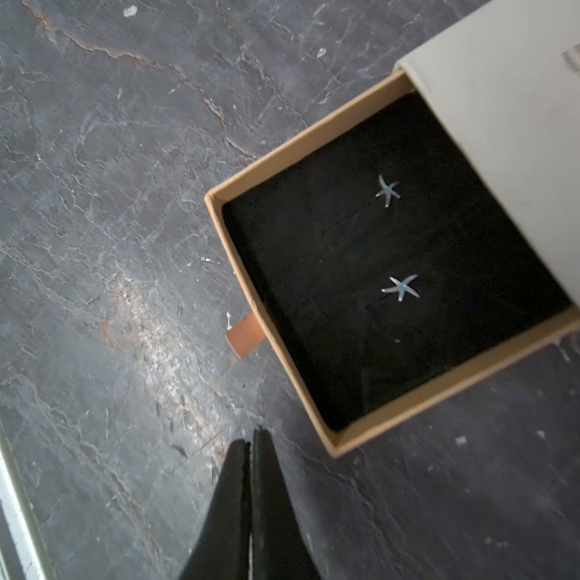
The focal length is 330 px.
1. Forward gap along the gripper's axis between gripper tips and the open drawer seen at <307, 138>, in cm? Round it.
7
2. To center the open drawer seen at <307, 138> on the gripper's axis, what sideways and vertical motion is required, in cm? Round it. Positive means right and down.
+2, -8
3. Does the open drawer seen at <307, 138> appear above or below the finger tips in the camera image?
above
